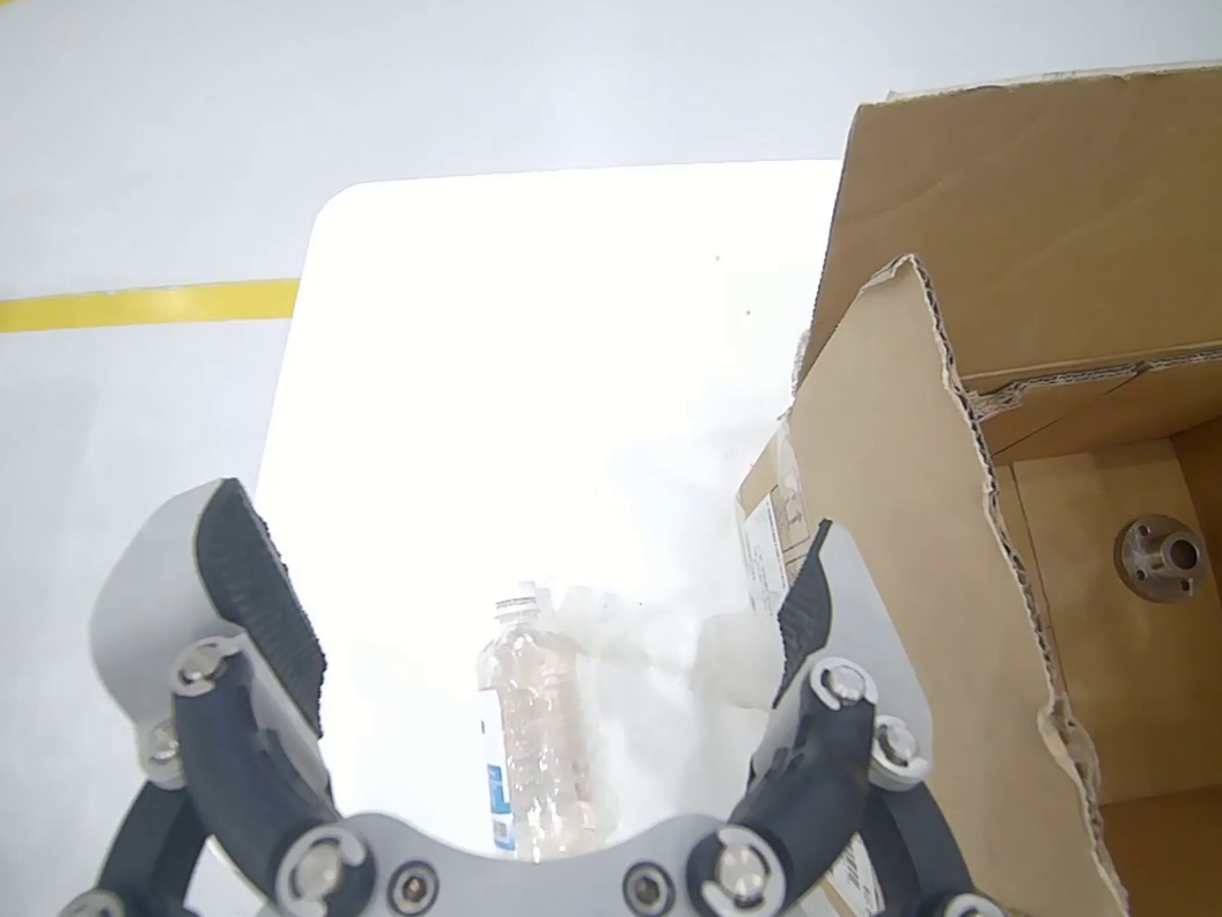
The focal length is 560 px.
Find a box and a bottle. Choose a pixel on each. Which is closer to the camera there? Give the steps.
Box: pixel (1062, 352), depth ≈ 22.1 cm
Bottle: pixel (528, 666), depth ≈ 39.0 cm
Depths: 22.1 < 39.0
Closer to the camera: box
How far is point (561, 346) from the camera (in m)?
0.44
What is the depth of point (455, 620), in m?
0.41
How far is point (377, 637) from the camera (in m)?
0.41
